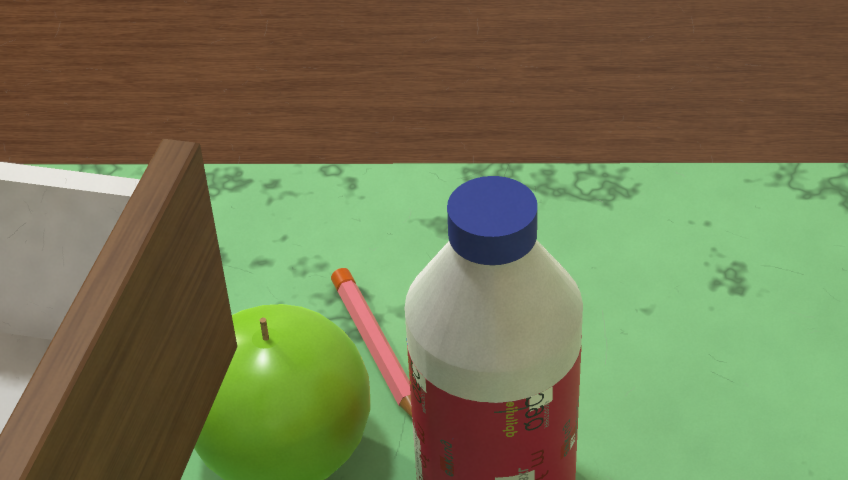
(1) Who's farther from the camera here, the pencil @ (373,338) or pixel (179,278)?
[1] pixel (179,278)
[2] the pencil @ (373,338)
Solution: 2
(2) Who's farther from the camera here, pixel (222,50) or the bottle @ (494,345)?
[1] pixel (222,50)
[2] the bottle @ (494,345)
Solution: 1
(3) Who's farther from the camera here, pixel (169,350) or pixel (417,104)?
[1] pixel (417,104)
[2] pixel (169,350)
Solution: 1
(4) Who's farther from the camera here, pixel (507,275) or pixel (504,67)?
[1] pixel (507,275)
[2] pixel (504,67)
Solution: 2
(5) Give the depth of pixel (27,369) relative to the camera.
[1] 156 millimeters
[2] 512 millimeters
[3] 283 millimeters
Solution: 2
(6) Based on this photo, what's the distance between the pencil @ (373,338) and the bottle @ (494,345)?
[1] 790 millimeters
[2] 463 millimeters
[3] 271 millimeters
[4] 159 millimeters
Solution: 4
